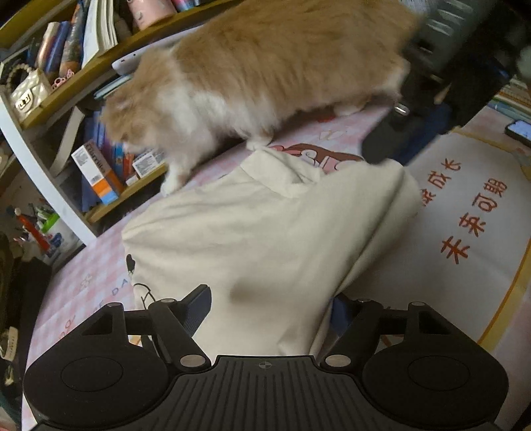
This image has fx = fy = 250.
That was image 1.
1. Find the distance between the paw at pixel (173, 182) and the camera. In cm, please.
43.9 cm
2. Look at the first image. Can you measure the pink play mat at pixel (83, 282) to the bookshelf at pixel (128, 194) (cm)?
21.4 cm
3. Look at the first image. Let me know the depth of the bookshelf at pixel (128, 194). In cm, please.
47.3 cm
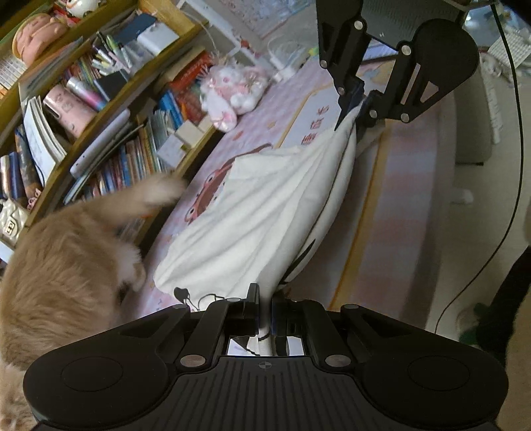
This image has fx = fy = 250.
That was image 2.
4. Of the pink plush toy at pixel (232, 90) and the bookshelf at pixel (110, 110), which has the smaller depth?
The bookshelf
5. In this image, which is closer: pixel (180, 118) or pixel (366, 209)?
Pixel (366, 209)
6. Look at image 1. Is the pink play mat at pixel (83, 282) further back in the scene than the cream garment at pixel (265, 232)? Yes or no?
Yes
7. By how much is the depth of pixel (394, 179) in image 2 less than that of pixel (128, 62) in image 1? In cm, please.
11.3 cm
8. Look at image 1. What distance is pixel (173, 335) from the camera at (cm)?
7.2 cm
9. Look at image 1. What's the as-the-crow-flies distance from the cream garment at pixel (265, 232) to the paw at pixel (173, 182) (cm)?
29.9 cm
